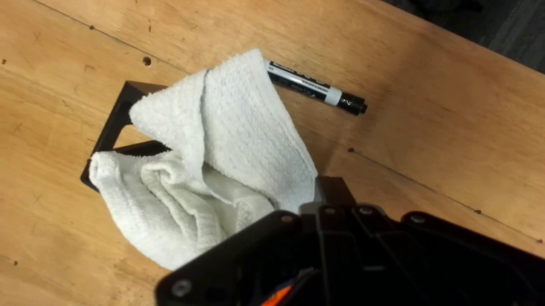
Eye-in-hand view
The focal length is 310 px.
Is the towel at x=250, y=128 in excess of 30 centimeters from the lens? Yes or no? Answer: No.
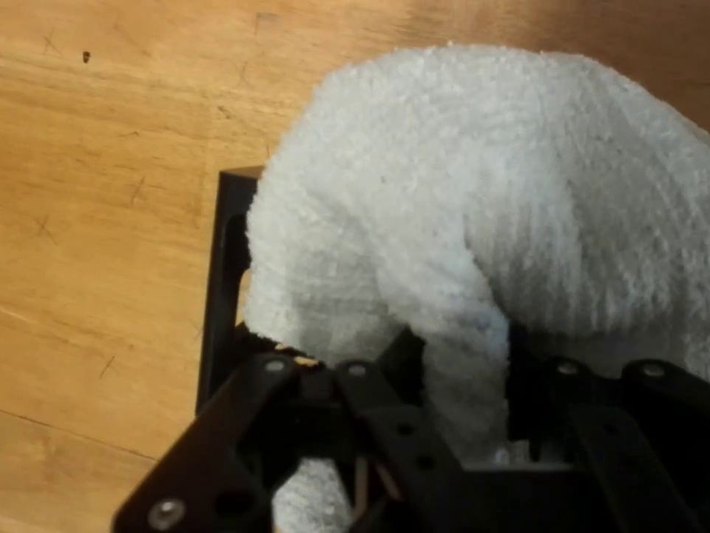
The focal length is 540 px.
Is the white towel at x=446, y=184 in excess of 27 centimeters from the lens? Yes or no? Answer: No.
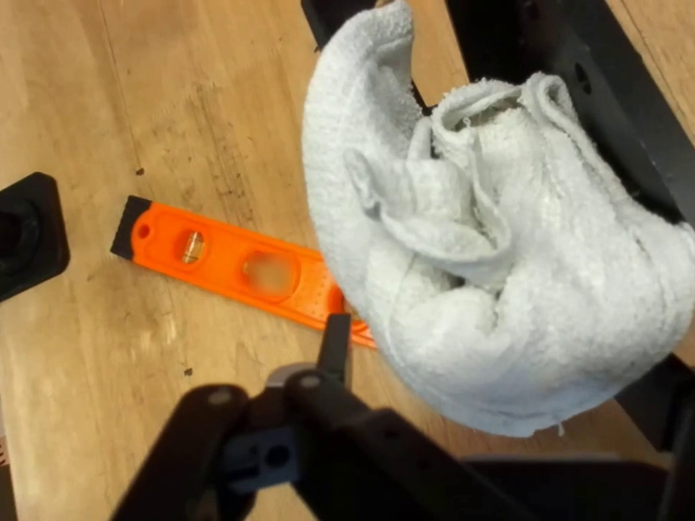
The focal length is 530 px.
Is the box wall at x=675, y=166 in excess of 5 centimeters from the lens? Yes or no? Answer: Yes.
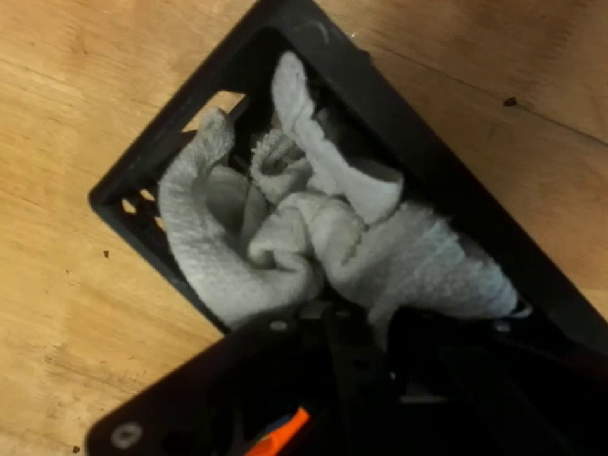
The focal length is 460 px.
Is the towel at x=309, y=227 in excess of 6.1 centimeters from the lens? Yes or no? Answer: Yes.
